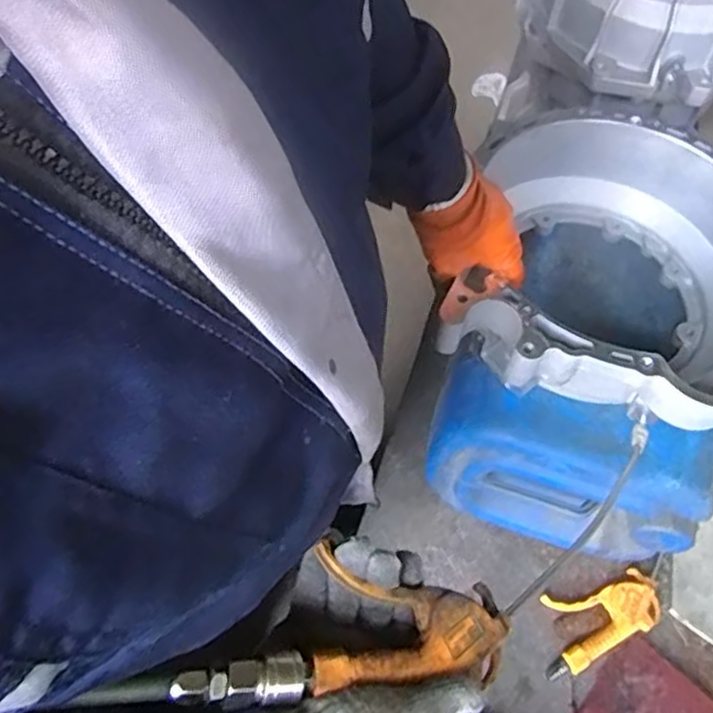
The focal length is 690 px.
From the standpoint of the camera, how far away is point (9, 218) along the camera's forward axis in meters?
0.154

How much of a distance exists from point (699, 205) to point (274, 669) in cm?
63.4

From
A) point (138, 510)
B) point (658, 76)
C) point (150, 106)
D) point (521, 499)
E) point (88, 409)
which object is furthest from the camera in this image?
point (658, 76)

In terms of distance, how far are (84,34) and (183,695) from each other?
0.299m

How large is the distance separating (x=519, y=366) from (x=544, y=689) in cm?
41.5

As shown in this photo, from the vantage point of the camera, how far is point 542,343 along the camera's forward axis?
0.548 meters

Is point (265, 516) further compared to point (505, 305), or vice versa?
point (505, 305)

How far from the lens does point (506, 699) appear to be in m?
0.763

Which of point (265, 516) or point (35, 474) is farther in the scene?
point (265, 516)

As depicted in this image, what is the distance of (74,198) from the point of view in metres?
0.164

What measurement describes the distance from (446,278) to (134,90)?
17.73 inches

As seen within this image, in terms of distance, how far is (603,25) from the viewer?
85.2cm

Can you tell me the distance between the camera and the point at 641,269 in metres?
0.761

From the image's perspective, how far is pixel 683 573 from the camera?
82.9 cm

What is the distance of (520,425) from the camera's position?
65.4 cm

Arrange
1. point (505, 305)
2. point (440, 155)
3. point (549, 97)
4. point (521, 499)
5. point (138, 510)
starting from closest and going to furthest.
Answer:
1. point (138, 510)
2. point (440, 155)
3. point (505, 305)
4. point (521, 499)
5. point (549, 97)

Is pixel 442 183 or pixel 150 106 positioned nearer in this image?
pixel 150 106

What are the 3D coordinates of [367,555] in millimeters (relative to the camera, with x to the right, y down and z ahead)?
(7, 112, 399)

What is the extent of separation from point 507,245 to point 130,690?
0.412m

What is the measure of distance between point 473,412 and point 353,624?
0.313 meters

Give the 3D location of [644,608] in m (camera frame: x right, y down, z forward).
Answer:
(0.331, 0.288, 0.790)

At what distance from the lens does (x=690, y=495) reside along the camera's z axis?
2.113ft

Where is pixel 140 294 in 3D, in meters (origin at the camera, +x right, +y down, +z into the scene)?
(-0.054, -0.016, 0.177)
